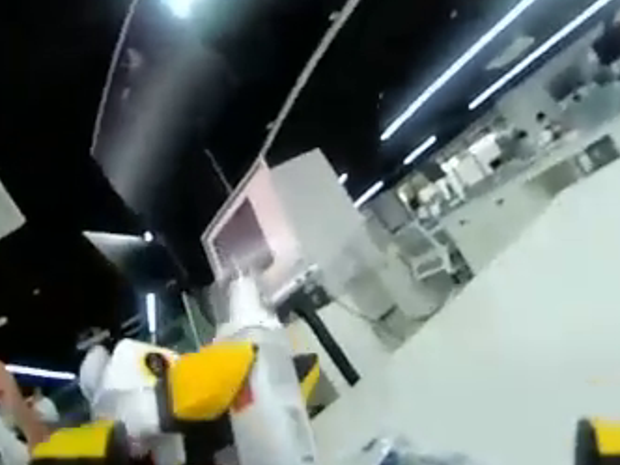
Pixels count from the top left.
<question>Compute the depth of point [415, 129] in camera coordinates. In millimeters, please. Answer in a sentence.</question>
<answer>Point [415, 129] lies at roughly 5155 mm from the camera.</answer>
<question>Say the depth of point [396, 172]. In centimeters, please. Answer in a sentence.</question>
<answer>Point [396, 172] has a depth from the camera of 517.3 cm.</answer>
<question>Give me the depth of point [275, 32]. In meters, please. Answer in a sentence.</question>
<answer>Measured from the camera, point [275, 32] is 2.868 m away.</answer>
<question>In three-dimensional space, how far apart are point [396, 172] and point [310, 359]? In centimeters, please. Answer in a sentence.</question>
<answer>The distance from point [396, 172] to point [310, 359] is 519.9 cm.</answer>
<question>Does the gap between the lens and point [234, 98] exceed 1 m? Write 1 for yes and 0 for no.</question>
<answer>0</answer>
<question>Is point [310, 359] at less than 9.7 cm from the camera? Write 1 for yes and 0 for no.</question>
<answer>0</answer>
